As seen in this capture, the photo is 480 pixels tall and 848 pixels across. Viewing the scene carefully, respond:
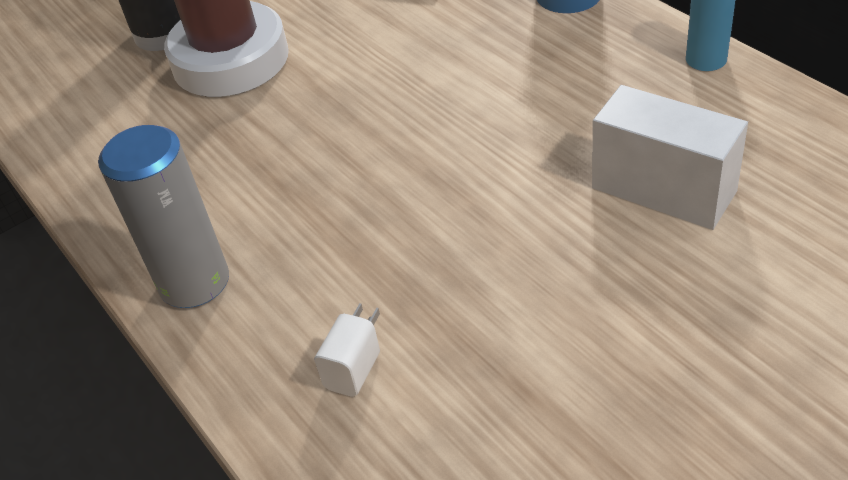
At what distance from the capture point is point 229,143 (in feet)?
2.752

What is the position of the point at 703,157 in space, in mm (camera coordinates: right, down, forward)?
(189, -56, 668)

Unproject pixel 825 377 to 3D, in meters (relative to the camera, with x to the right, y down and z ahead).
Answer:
(0.250, 0.086, 0.615)

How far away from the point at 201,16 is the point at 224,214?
0.186 meters

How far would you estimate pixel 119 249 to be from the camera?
765 millimetres

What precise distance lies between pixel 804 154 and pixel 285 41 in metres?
0.458

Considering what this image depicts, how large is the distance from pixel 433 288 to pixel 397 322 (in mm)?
38

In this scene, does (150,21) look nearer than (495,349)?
No

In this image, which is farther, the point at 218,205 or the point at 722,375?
the point at 218,205

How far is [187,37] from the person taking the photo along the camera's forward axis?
878mm

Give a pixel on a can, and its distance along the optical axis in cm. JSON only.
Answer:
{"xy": [165, 214], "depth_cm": 64.5}

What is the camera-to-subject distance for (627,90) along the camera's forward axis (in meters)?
0.721

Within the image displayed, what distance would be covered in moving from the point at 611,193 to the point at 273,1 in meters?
0.428

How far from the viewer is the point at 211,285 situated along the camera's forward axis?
2.314 feet

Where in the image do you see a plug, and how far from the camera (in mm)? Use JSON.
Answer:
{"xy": [348, 353], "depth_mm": 623}

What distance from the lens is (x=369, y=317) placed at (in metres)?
0.670

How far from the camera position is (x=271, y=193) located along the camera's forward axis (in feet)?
2.591

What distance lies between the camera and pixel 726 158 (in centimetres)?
66.6

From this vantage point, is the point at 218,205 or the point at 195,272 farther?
the point at 218,205
